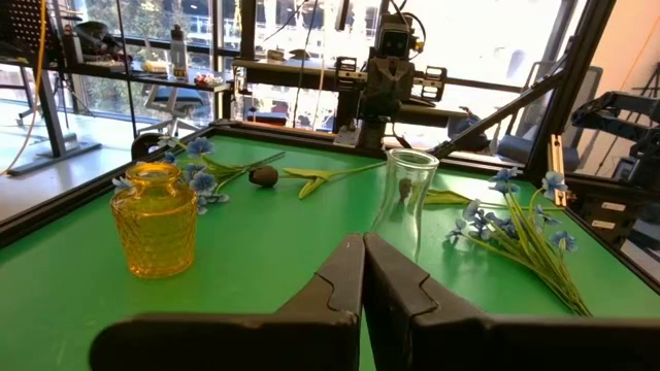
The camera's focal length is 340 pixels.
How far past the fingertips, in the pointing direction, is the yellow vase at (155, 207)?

6.7 in

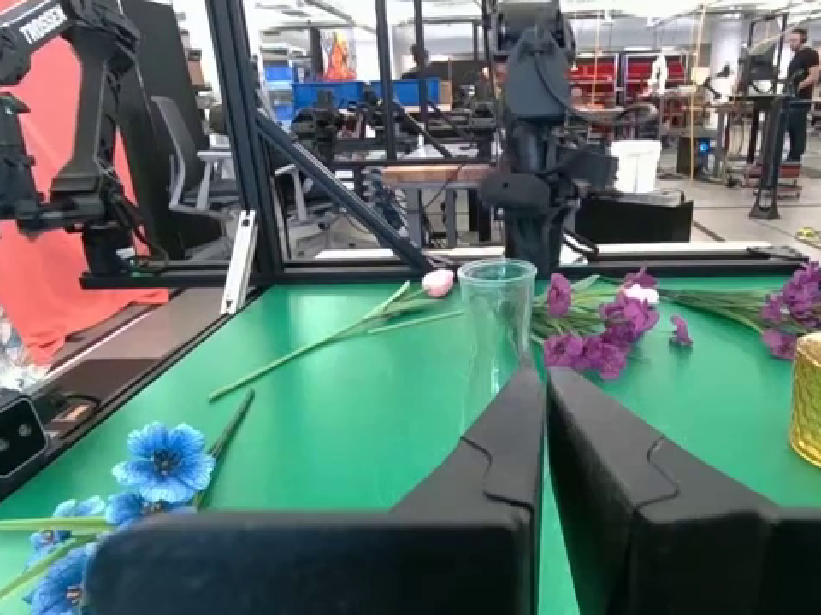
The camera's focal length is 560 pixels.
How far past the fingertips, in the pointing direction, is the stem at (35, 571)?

5.0 in

